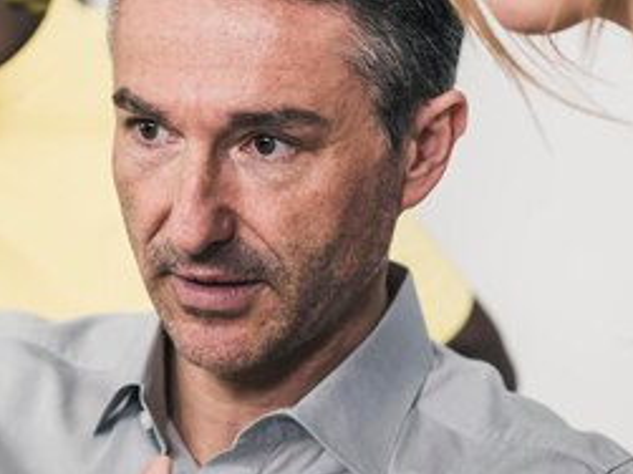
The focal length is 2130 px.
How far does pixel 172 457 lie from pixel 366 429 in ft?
0.33

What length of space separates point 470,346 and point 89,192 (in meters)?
0.21

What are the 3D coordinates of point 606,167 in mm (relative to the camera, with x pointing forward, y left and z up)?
(979, -131, 31)

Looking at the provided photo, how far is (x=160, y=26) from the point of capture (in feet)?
3.04

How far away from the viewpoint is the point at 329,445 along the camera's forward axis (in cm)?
95

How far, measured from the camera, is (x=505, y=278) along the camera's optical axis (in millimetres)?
1035

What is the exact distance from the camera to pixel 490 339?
105 centimetres

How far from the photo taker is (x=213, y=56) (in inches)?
35.9

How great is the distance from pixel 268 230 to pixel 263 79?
0.21 feet

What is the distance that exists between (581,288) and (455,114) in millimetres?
108

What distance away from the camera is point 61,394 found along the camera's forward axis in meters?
1.02

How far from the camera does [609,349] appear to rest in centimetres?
100

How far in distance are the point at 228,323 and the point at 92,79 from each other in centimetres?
22

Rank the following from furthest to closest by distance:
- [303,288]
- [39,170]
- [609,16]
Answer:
[39,170] > [303,288] > [609,16]

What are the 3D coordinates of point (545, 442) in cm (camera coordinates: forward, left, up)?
(92, -10, -9)

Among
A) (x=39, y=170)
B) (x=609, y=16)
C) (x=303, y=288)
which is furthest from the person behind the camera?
(x=39, y=170)

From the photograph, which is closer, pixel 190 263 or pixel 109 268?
pixel 190 263

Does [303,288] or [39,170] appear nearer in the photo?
[303,288]

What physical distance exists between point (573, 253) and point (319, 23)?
0.58 ft

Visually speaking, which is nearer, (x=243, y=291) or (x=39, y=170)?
(x=243, y=291)

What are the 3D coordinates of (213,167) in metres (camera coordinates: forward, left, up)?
(0.91, 0.04, 0.03)

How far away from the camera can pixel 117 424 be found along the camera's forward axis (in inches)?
39.6

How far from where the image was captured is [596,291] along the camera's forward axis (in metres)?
1.00
